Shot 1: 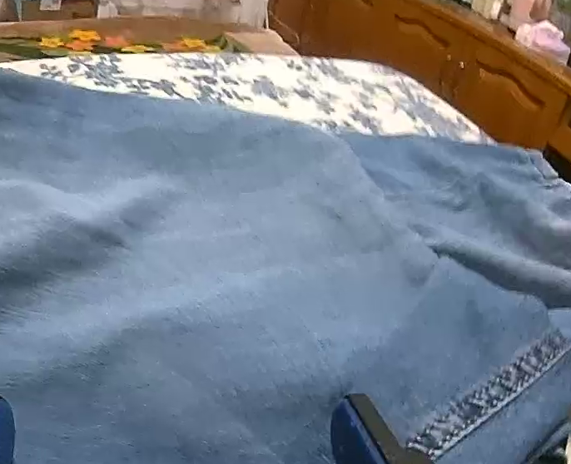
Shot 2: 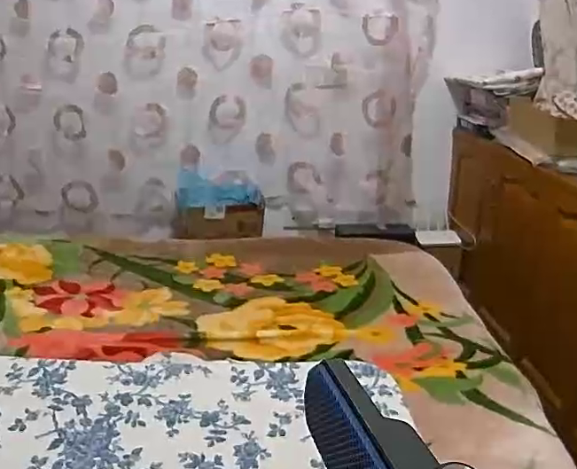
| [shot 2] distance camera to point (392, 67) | 249.6 cm |
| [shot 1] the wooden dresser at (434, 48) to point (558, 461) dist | 171.3 cm |
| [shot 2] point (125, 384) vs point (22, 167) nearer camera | point (125, 384) |
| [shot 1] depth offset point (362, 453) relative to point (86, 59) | -32.8 cm |
